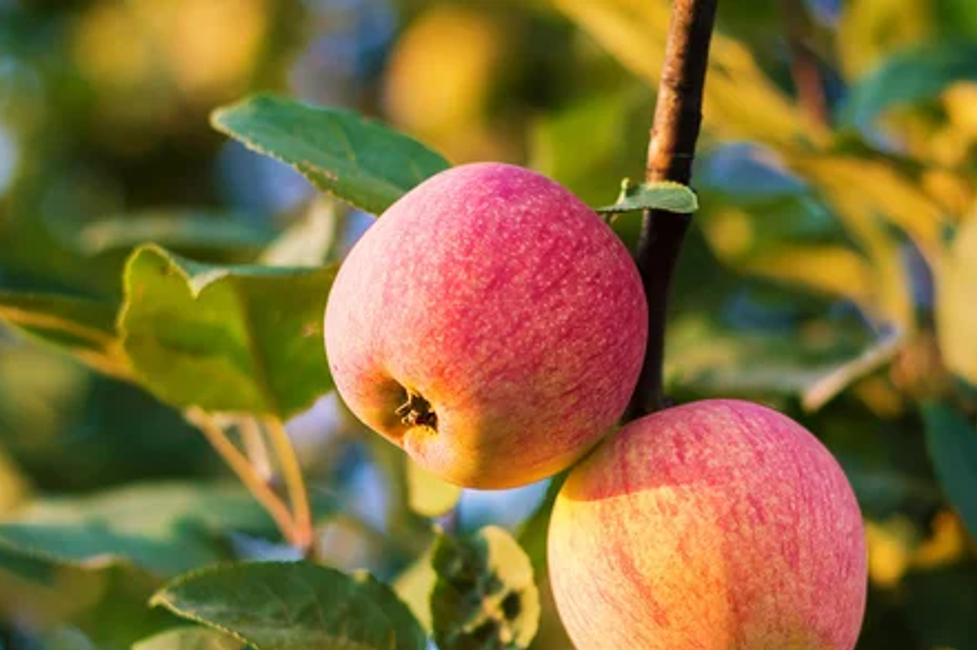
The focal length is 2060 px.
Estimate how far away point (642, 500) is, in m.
0.435
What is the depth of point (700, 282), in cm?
75.1
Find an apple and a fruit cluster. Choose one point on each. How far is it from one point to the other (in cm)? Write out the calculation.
Apple: at (487, 327), depth ≈ 42.1 cm
Fruit cluster: at (636, 502), depth ≈ 43.5 cm
Offset in the image plane ≈ 4.8 cm
Depth offset = 43.5 - 42.1 = 1.4 cm
Total distance = √(offset in the image plane² + depth offset²) = √(4.8² + 1.4²) = 5.0 cm
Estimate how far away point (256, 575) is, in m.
0.488
